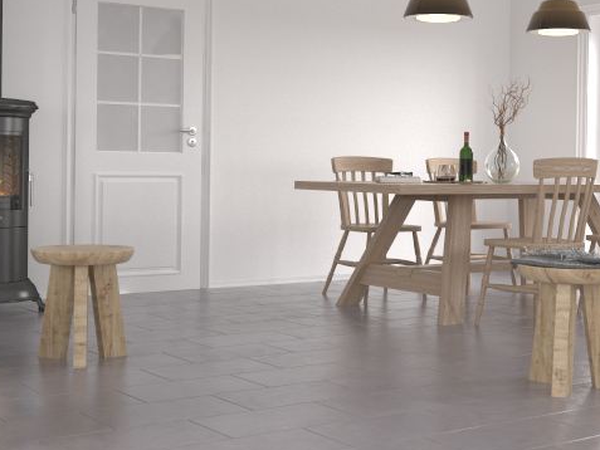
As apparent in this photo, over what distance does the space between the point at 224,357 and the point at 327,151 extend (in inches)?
132

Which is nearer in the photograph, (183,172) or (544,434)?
(544,434)

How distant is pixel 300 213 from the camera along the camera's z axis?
26.1 feet

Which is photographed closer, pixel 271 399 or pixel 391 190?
pixel 271 399

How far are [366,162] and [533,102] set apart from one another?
2.06 meters

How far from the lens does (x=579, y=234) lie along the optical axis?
5752 mm

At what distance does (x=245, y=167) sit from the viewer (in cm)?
769

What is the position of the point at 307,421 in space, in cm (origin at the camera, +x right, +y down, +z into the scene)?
(3, 65, 372)

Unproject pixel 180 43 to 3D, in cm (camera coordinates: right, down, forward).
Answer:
(-79, -120, 740)

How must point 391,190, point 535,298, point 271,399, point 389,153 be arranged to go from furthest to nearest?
point 389,153, point 535,298, point 391,190, point 271,399

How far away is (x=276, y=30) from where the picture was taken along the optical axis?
7.76m

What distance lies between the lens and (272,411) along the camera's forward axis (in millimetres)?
3875

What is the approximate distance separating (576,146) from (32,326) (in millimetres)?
4459

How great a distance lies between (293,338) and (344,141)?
293 centimetres

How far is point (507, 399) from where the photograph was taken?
408cm

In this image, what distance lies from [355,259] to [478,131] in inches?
61.1

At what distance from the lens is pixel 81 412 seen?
3.86 m

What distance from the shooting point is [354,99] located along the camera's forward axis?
321 inches

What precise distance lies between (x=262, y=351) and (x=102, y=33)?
2.89 m

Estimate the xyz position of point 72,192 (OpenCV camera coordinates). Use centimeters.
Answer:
(-141, -20, 705)

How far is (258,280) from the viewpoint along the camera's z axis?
25.6ft

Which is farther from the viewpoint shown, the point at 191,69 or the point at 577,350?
the point at 191,69

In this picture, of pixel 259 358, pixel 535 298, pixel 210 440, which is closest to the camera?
pixel 210 440
